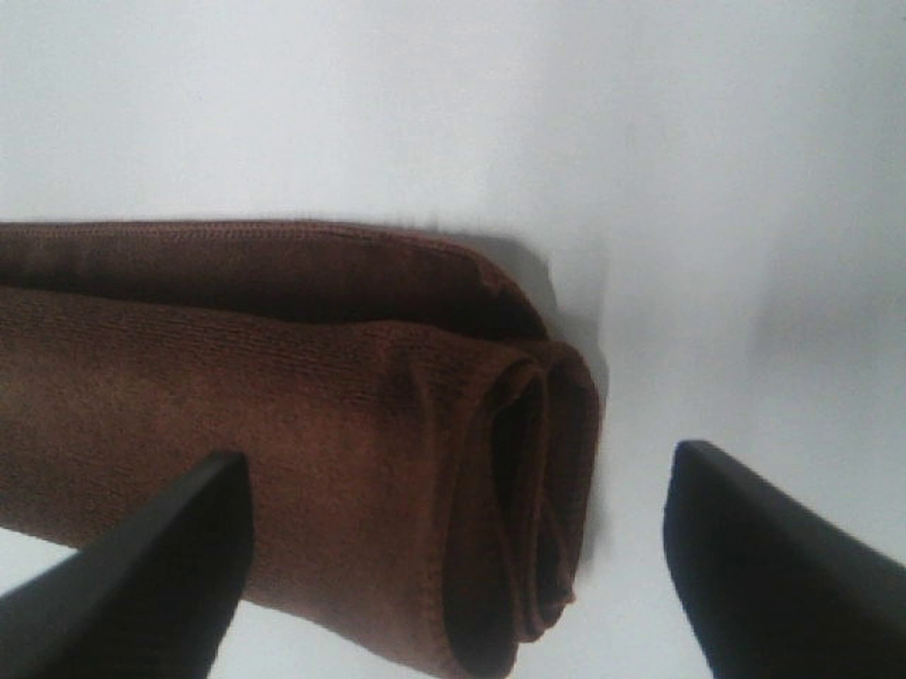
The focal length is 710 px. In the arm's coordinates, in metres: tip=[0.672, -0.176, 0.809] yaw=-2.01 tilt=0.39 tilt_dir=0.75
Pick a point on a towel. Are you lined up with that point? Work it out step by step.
Towel: at (406, 410)
Where the gripper would land: (521, 409)
Error right in the image: about -0.020 m
Error up in the image: about 0.004 m
Image right, in the arm's axes = (cos(yaw), sin(yaw)) = (cos(-2.01), sin(-2.01)) = (-0.425, -0.905)
Image up, in the arm's axes = (-sin(yaw), cos(yaw)) = (0.905, -0.425)
Move = error right * image right + error up * image up = -0.020 * (-0.425, -0.905) + 0.004 * (0.905, -0.425) = (0.012, 0.016) m
New position = tip + move = (0.672, -0.176) + (0.012, 0.016) = (0.684, -0.160) m
Length of the move = sqrt(0.012^2 + 0.016^2) = 0.02000 m
Lined up (within 0.02 m)? 0.02000 >= 0.02, so no
